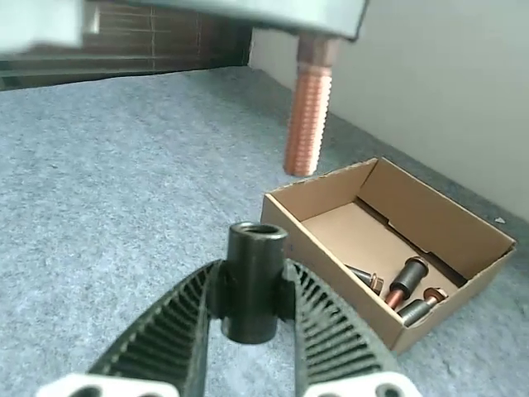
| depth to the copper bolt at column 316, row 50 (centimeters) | 9.5 |
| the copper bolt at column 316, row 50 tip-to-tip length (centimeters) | 3.6 |
